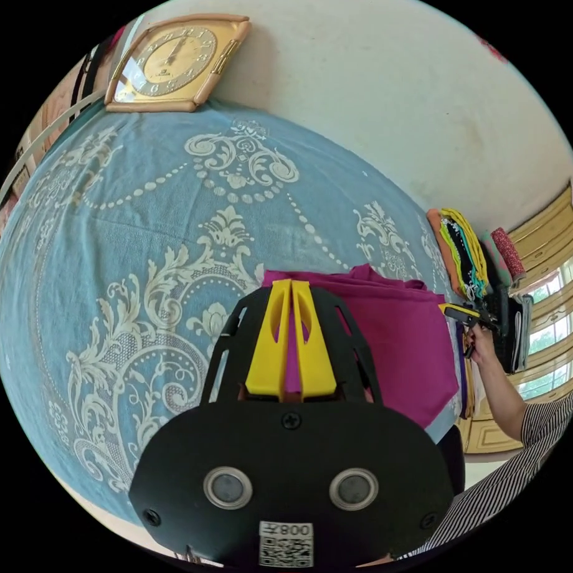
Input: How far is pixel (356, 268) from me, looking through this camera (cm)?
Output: roughly 29.4 cm
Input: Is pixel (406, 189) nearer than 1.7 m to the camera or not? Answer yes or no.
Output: yes
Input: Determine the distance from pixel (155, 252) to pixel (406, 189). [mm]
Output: roughly 1052 mm
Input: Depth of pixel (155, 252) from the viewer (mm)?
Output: roughly 187 mm
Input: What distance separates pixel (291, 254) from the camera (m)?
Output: roughly 0.274 m
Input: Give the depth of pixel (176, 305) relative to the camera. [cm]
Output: roughly 18.1 cm
